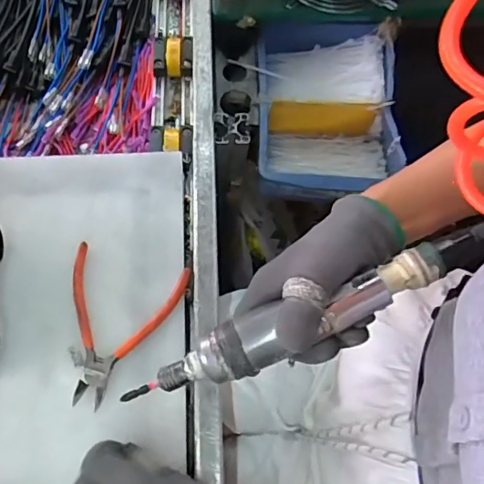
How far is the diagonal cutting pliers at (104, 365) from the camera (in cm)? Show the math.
Edges: (80, 244), (78, 401)
True size parallel to the image plane ≈ 14.6 cm
Size in pixels = √((80 - 78)² + (401 - 244)²) = 157 px
Focal length ≈ 510 px
Depth = focal length · true size / size in pixels = 510 · 14.6 / 157 = 47.4 cm
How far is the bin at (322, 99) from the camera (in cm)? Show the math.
Edges: (331, 23), (331, 198)
True size parallel to the image plane ≈ 22.0 cm
Size in pixels = 198 - 23 = 175 px
Depth = focal length · true size / size in pixels = 510 · 22.0 / 175 = 64.1 cm
